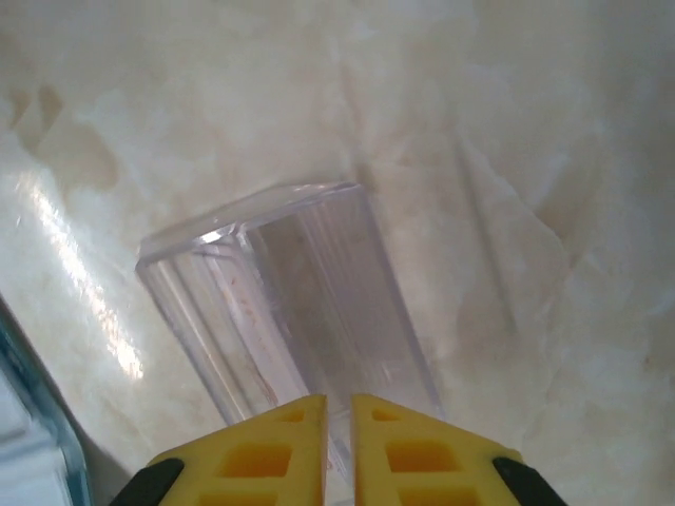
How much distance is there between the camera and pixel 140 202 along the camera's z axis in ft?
0.513

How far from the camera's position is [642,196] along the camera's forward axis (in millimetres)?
175

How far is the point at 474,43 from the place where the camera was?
0.501ft

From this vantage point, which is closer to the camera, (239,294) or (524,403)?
(239,294)

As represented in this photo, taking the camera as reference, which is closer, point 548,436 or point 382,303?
point 382,303

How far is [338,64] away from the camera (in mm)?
150

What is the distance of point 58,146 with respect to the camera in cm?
14.9

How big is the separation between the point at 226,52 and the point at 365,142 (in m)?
0.059

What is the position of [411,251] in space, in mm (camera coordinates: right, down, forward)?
(31, -3, 172)

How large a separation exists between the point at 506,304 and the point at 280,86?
5.12 inches

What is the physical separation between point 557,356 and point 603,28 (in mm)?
138

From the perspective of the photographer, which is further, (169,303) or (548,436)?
(548,436)

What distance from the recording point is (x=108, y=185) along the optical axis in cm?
15.4

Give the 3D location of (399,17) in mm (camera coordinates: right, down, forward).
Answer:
(22, -87, 148)

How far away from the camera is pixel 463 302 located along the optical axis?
180 mm

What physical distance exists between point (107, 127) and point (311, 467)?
141 millimetres

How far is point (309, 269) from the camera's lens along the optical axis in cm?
16.9

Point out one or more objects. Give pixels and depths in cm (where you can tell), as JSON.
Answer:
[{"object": "card holder", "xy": [327, 285], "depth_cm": 17.2}, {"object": "clear plastic box", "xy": [285, 306]}]
